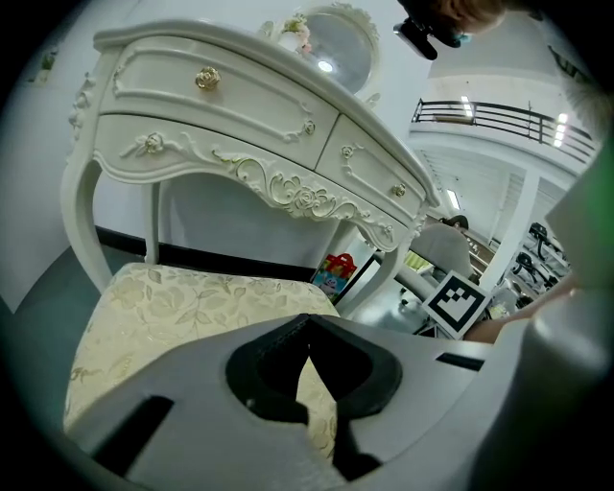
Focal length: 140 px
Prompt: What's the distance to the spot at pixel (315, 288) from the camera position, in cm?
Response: The camera sees the spot at pixel (315, 288) at a depth of 26.8 centimetres.

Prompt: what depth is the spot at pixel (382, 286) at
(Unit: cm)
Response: The spot at pixel (382, 286) sits 53.2 centimetres from the camera.

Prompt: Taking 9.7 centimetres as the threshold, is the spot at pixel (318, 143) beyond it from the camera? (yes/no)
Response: Yes.

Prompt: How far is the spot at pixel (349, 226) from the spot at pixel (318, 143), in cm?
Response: The 3D distance between the spot at pixel (349, 226) and the spot at pixel (318, 143) comes to 60.5 centimetres.

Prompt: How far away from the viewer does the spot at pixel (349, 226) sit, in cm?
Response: The distance between the lens and the spot at pixel (349, 226) is 77.8 centimetres.

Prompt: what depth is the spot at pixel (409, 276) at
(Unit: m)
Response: The spot at pixel (409, 276) sits 0.565 metres from the camera.

